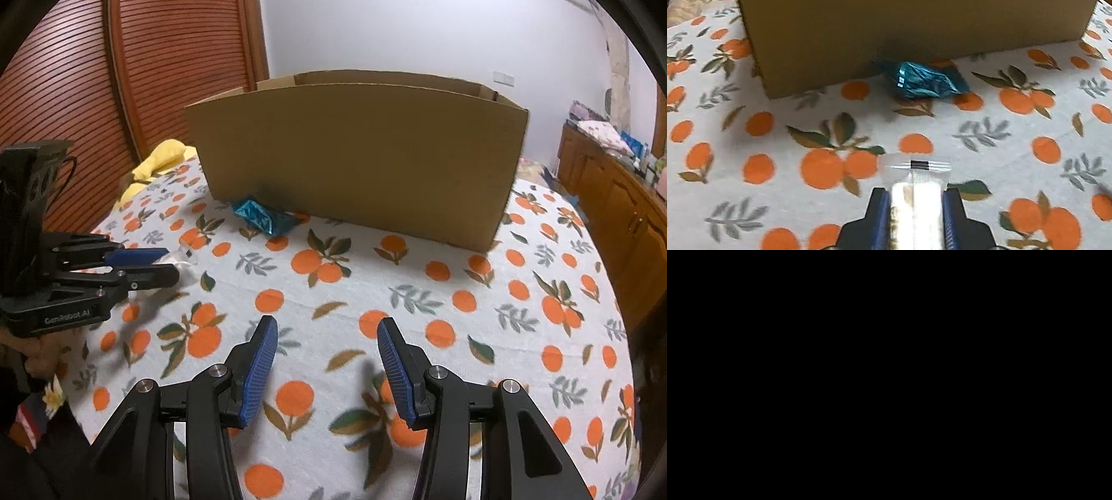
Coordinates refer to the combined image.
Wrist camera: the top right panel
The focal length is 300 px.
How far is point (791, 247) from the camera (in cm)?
12.3
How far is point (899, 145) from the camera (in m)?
0.170
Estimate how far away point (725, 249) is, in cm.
11.6
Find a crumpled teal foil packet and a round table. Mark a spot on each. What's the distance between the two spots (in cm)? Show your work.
Crumpled teal foil packet: pixel (926, 82), depth ≈ 18.8 cm
Round table: pixel (678, 167), depth ≈ 14.3 cm
Gap in the image plane ≈ 16.7 cm
Depth gap = 18.8 - 14.3 = 4.5 cm
Total distance = √(gap in the image plane² + depth gap²) = √(16.7² + 4.5²) = 17.3 cm
